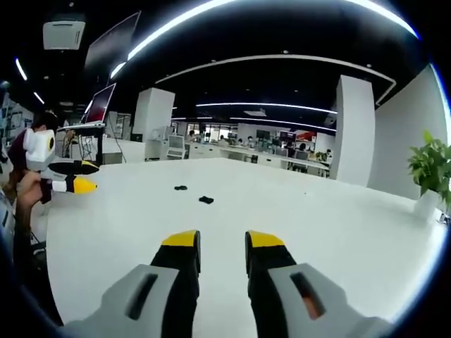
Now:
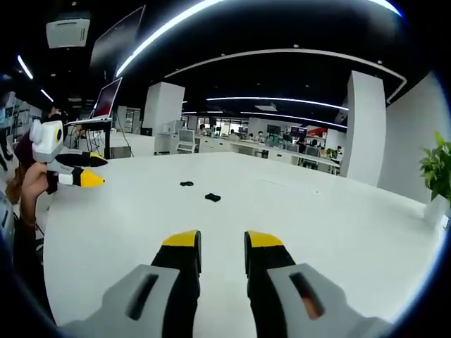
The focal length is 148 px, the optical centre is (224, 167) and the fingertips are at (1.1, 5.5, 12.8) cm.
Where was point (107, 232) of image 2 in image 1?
[105, 235]
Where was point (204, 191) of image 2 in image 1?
[197, 194]
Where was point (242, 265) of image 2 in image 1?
[243, 265]
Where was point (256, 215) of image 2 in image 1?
[250, 216]
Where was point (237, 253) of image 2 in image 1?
[237, 253]
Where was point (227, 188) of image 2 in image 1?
[220, 190]
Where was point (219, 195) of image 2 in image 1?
[212, 198]
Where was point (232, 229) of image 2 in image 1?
[229, 230]
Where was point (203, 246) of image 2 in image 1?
[201, 246]
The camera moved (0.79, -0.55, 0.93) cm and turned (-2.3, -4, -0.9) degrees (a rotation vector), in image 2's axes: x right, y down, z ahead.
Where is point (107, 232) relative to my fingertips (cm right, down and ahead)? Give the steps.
Same point in image 1: (105, 235)
Lens distortion: noticeable, but triangulation still works here
Corrected for the turn = (105, 235) rotated by (2.3, 4, 0.9) degrees = (122, 223)
Parallax in x = 122 - 107 = 15 px
Pixels from centre = 122 - 224 = -102 px
Depth = (focal length × move right - pixels from centre × move ahead) / parallax = (148 × 0.79 - (-102) × 0.93) / 15 = (116.92 - (-94.86)) / 15 = 211.78 / 15 = 14.1 cm
Right of the camera ≈ -16.2 cm
Down from the camera ≈ 9.0 cm
From the fingertips = (right, down, depth) - fingertips = (-16.2, 9.0, 14.1) - (1.1, 5.5, 12.8) = (-17.3, 3.5, 1.3) cm
Would the fingertips close on that exact spot? no
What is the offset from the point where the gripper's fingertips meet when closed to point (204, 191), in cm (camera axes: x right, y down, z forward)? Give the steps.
Same point in image 1: (197, 194)
Lens distortion: small
Corrected for the turn = (197, 194) rotated by (2.3, 4, 0.9) degrees = (207, 187)
Parallax in y = 187 - 191 = -4 px, too small to triangulate
Depth ≈ 34.7 cm
Right of the camera ≈ -5.0 cm
Down from the camera ≈ 5.8 cm
From the fingertips = (right, down, depth) - fingertips = (-5.0, 5.8, 34.7) - (1.1, 5.5, 12.8) = (-6.1, 0.3, 21.9) cm
Would the fingertips close on that exact spot? no
